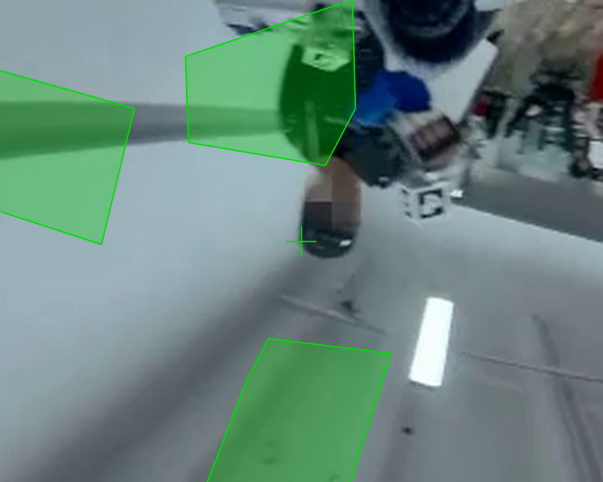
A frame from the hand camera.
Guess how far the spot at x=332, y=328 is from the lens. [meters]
3.50 meters.
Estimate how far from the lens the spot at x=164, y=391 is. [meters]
2.26 meters.
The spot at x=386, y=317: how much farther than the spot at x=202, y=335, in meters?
1.09 meters.
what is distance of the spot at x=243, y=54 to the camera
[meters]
2.10 meters.
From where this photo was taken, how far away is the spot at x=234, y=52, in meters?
2.02 meters.
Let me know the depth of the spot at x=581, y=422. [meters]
2.22 meters.
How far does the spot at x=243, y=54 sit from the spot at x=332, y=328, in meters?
2.61 meters.
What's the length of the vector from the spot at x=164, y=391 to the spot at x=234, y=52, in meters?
2.18 meters.
